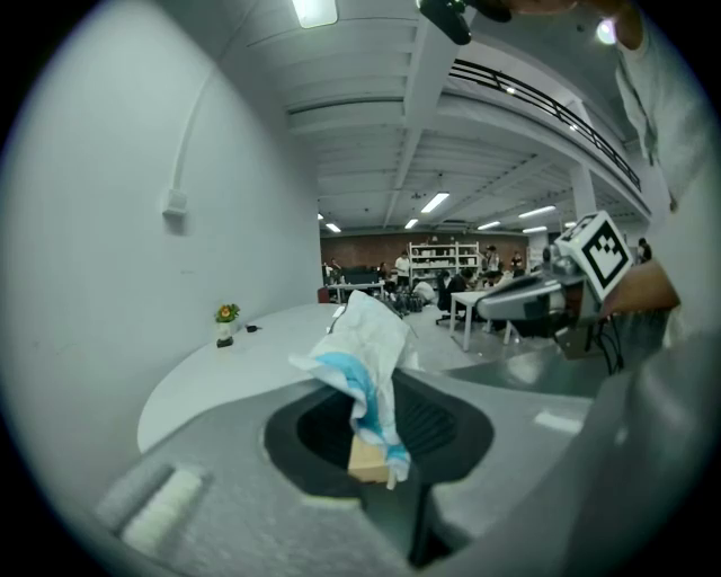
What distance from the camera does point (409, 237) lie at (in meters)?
4.945

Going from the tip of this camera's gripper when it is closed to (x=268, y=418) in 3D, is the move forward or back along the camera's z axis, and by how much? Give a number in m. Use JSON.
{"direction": "back", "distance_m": 0.057}

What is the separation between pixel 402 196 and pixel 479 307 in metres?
4.047

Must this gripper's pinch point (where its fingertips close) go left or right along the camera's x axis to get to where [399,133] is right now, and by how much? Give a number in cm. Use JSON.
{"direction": "right", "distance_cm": 40.0}

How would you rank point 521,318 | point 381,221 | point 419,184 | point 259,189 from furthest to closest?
point 381,221 → point 419,184 → point 259,189 → point 521,318

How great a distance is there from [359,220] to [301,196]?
3.073 m

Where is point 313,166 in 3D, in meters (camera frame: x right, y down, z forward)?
(-0.699, -1.621, 1.981)

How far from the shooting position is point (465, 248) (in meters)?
4.937

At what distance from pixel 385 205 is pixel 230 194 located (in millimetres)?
4048

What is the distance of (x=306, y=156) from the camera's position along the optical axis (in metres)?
1.707

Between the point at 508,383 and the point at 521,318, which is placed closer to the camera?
the point at 521,318

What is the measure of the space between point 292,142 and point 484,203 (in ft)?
15.150

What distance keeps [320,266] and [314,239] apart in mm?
383

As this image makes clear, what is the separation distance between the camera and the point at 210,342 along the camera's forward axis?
22.60 inches

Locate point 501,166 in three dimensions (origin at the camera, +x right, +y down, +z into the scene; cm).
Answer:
(222.1, -194.1, 196.8)

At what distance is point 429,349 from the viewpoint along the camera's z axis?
224.1cm

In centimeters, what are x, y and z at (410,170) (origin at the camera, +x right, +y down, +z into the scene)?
(77.0, -194.9, 251.7)

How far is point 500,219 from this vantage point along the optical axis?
4.272m

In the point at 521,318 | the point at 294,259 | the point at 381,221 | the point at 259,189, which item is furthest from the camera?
the point at 381,221

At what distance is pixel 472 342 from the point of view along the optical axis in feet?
7.482

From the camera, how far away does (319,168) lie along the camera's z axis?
233.4cm

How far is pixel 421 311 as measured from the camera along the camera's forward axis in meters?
3.969

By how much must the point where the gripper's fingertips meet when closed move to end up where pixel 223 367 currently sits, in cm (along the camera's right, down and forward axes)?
(-46.2, 21.2, 31.0)

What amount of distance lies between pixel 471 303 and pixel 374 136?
7.984 ft

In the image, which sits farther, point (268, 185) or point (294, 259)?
point (294, 259)

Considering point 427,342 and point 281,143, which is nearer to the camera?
point 281,143

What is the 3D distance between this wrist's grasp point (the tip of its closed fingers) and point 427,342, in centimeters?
269.1
